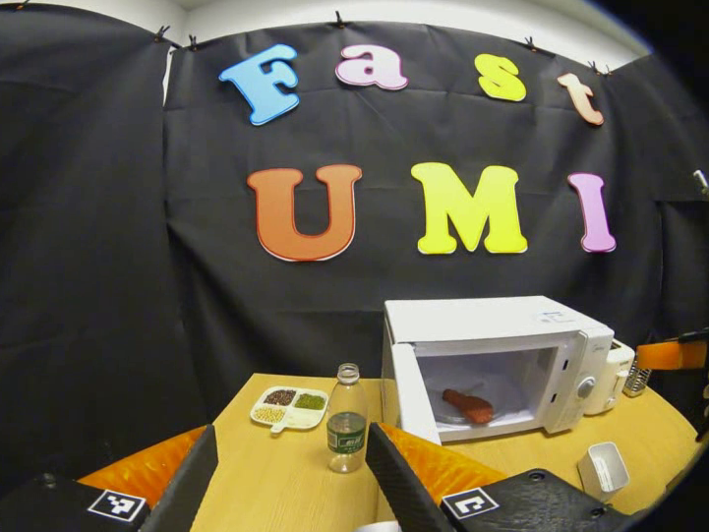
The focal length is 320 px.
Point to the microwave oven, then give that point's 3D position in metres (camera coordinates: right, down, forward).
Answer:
(506, 328), at (0.246, 0.105, 0.450)

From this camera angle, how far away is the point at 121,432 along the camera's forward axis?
0.541m

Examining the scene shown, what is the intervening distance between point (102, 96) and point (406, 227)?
0.945 meters

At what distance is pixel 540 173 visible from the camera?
827 mm

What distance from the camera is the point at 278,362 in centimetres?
80.9

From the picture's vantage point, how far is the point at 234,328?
2.675ft

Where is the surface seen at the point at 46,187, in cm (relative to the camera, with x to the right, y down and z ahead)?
(-67.1, -23.6, 43.0)

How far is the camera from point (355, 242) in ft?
2.689

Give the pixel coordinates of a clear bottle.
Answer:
[347, 419]

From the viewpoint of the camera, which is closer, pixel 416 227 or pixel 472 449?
pixel 472 449

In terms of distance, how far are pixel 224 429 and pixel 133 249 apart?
544 millimetres

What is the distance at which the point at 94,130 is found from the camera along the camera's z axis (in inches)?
20.72

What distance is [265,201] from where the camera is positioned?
806mm

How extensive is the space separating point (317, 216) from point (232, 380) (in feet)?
1.918

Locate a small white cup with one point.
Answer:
[603, 469]

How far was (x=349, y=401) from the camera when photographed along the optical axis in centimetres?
39.3

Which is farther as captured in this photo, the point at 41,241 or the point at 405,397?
the point at 41,241

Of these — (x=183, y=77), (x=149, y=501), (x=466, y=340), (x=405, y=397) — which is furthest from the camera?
(x=183, y=77)

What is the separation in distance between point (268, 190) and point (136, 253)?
0.401 m

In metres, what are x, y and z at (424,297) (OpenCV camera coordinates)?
(0.189, 0.092, 0.823)
